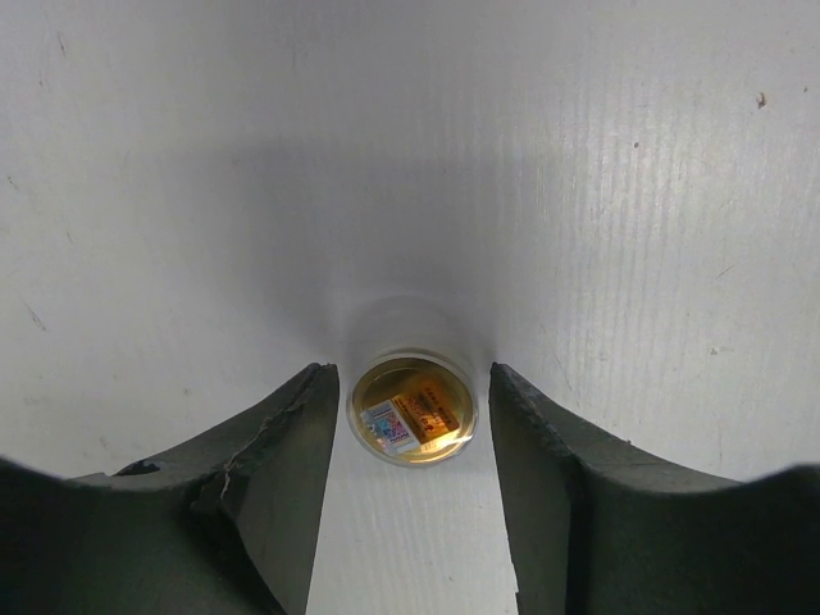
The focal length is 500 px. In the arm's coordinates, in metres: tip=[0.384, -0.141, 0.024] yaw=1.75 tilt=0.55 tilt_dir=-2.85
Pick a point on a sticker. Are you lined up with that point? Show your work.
Sticker: at (382, 419)
Where the gripper would land: (410, 373)
Gap right in the picture ≈ -0.007 m
Gap up in the picture ≈ -0.009 m
Picture right, in the arm's axes = (cos(yaw), sin(yaw)) = (cos(1.75), sin(1.75)) = (-0.178, 0.984)
Picture up, in the arm's axes = (-sin(yaw), cos(yaw)) = (-0.984, -0.178)
Move = gap right · picture right + gap up · picture up = -0.007 · (-0.178, 0.984) + (-0.009) · (-0.984, -0.178) = (0.010, -0.005) m
Goal = tip + move = (0.384, -0.141) + (0.010, -0.005) = (0.394, -0.146) m
Distance to move = √(0.010² + (-0.005)²) = 0.011 m
Lined up (within 0.02 m)? 0.011 < 0.02, so yes
